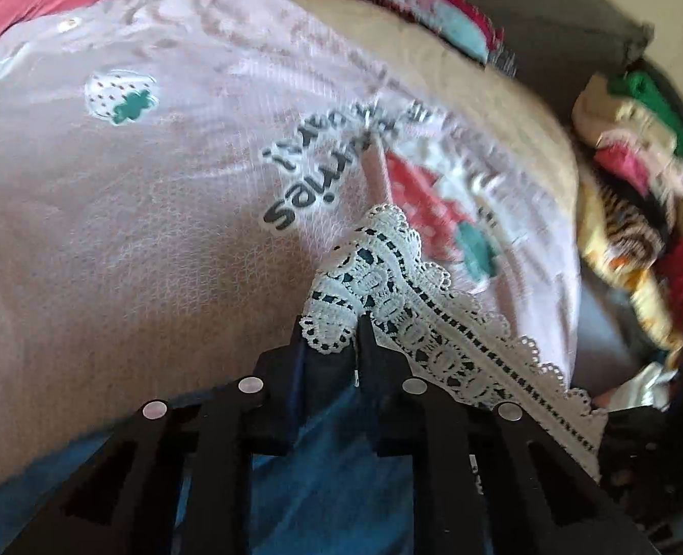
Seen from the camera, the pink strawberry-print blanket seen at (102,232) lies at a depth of 12.9 cm.
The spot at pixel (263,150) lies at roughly 18.4 cm from the camera.
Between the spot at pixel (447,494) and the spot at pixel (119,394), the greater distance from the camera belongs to the spot at pixel (119,394).
